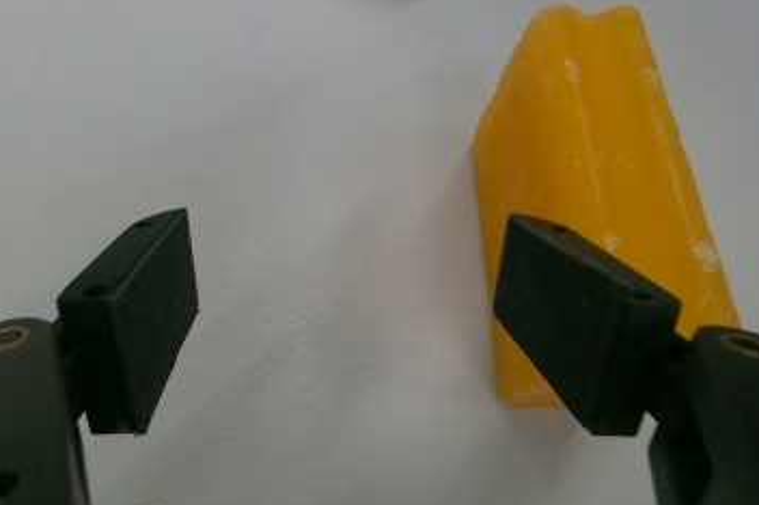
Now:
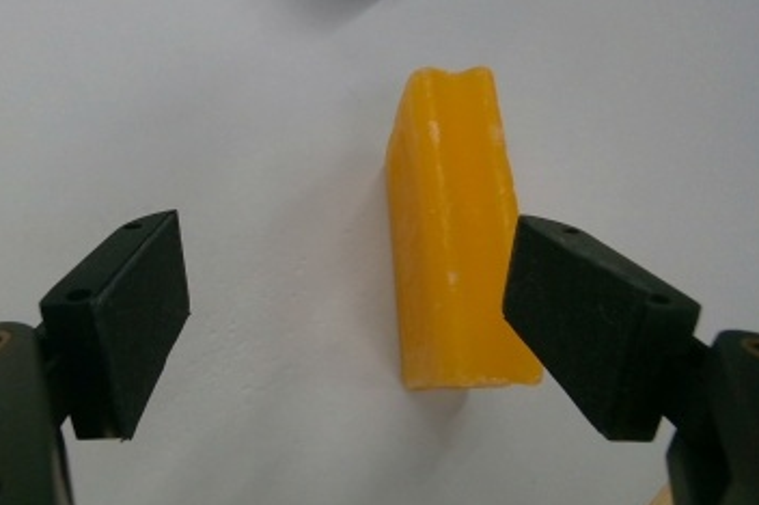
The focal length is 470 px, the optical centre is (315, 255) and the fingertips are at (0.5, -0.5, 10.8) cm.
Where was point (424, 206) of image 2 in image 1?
[560, 160]
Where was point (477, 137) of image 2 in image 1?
[627, 80]
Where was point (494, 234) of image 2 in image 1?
[661, 195]
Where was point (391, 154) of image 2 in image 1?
[488, 124]
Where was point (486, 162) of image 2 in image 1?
[641, 109]
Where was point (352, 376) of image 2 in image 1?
[434, 384]
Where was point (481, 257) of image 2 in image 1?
[646, 221]
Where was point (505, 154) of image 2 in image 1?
[666, 101]
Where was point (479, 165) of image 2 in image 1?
[633, 111]
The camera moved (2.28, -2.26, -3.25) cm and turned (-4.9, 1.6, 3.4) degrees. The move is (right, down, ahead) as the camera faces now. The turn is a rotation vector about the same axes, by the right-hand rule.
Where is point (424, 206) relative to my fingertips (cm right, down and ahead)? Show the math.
In image 1: (560, 160)
Lens distortion: small
With the camera's turn undone = (560, 160) rotated by (4.9, -1.6, -3.4) degrees = (542, 105)
Parallax in x = 542 − 424 = 118 px
Pixels from centre = 542 − 315 = 227 px
Depth = (focal length × move right − pixels from centre × move ahead) ÷ parallax = (470 × 2.28 − 227 × (-3.25)) ÷ 118 = (1071.6 − (-737.75)) ÷ 118 = 1809.35 ÷ 118 = 15.3 cm
Right of the camera = (x − centre x) × depth ÷ focal length = (424 − 315) × 15.3 ÷ 470 = 3.5 cm
Down from the camera = (y − centre y) × depth ÷ focal length = (206 − 255) × 15.3 ÷ 470 = -1.6 cm
Offset = (right, down, depth) − fingertips = (3.5, -1.6, 15.3) − (0.5, -0.5, 10.8) = (3.0, -1.1, 4.5) cm
If I closed now, would that point be between the fingertips? no
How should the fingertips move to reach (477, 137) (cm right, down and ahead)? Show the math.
In image 1: (627, 80)
Lens distortion: small
With the camera's turn undone = (627, 80) rotated by (4.9, -1.6, -3.4) degrees = (608, 18)
Parallax in x = 608 − 477 = 131 px
Pixels from centre = 608 − 315 = 293 px
Depth = (focal length × move right − pixels from centre × move ahead) ÷ parallax = (470 × 2.28 − 293 × (-3.25)) ÷ 131 = (1071.6 − (-952.25)) ÷ 131 = 2023.85 ÷ 131 = 15.4 cm
Right of the camera = (x − centre x) × depth ÷ focal length = (477 − 315) × 15.4 ÷ 470 = 5.3 cm
Down from the camera = (y − centre y) × depth ÷ focal length = (137 − 255) × 15.4 ÷ 470 = -3.9 cm
Offset = (right, down, depth) − fingertips = (5.3, -3.9, 15.4) − (0.5, -0.5, 10.8) = (4.8, -3.4, 4.6) cm
If I closed now, would that point be between the fingertips? no
